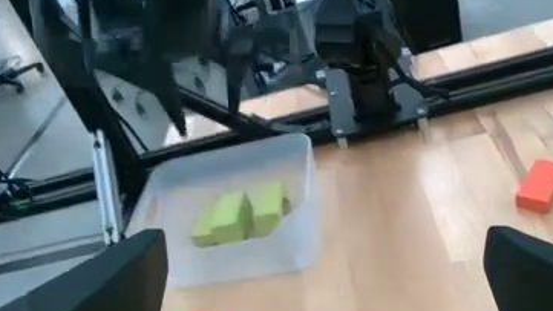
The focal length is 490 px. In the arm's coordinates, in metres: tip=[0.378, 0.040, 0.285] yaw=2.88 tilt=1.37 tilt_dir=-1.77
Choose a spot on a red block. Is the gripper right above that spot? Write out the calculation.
Red block: pixel (543, 183)
Going straight down, the gripper lands: below the picture
Offset right in the picture ≈ 0.170 m
Offset up in the picture ≈ 0.309 m
Picture right, in the arm's axes = (cos(yaw), sin(yaw)) = (cos(2.88), sin(2.88)) = (-0.966, 0.259)
Picture up, in the arm's axes = (-sin(yaw), cos(yaw)) = (-0.259, -0.966)
Move = offset right × picture right + offset up × picture up = 0.170 × (-0.966, 0.259) + 0.309 × (-0.259, -0.966) = (-0.244, -0.254) m
New position = tip + move = (0.378, 0.040) + (-0.244, -0.254) = (0.134, -0.214) m
Length of the move = √((-0.244)² + (-0.254)²) = 0.352 m
Lined up (within 0.02 m)? 0.352 ≥ 0.02, so no
